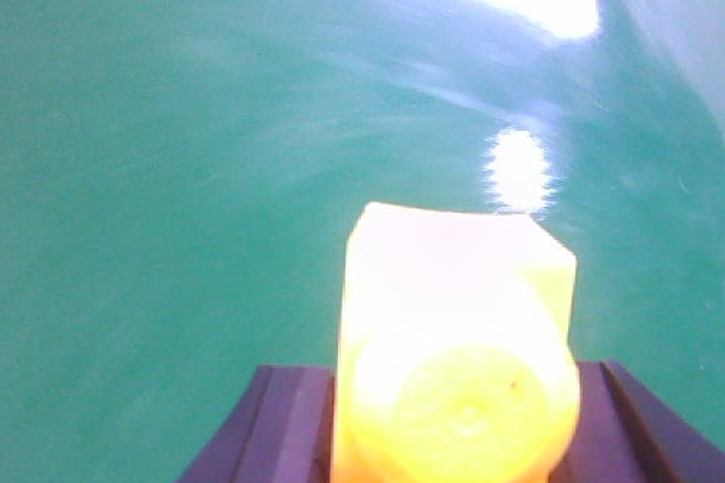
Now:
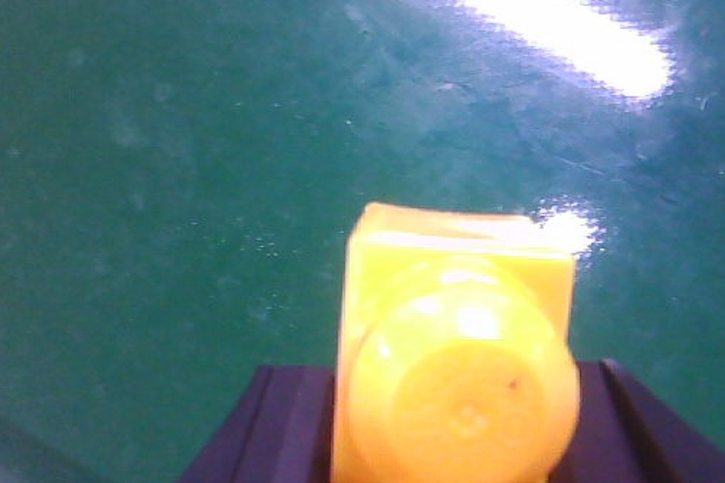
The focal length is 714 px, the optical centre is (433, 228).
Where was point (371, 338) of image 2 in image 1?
moved
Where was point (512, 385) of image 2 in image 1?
moved
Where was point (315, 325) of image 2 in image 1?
[198, 408]
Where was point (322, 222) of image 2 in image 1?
[195, 289]
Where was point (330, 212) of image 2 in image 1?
[203, 276]
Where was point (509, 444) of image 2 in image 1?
moved
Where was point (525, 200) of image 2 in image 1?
hidden
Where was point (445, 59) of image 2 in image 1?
[320, 86]
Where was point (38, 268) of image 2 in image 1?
out of view
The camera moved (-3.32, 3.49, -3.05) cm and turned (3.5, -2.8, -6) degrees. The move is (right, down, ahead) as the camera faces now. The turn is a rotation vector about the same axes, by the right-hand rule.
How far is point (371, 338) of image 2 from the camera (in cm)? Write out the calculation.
Same point in image 1: it moved, so can't triangulate
Depth ≈ 8.8 cm
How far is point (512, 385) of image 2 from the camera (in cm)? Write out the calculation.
Same point in image 1: it moved, so can't triangulate
Depth ≈ 8.3 cm
